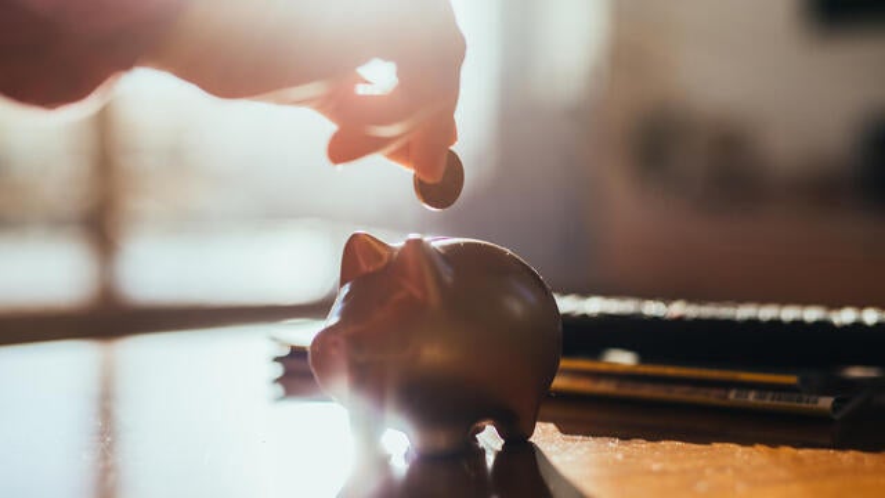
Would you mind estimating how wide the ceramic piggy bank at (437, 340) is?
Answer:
0.078 m
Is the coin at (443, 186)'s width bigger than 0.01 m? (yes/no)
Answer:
yes
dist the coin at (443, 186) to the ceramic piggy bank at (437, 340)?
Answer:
0.077 m
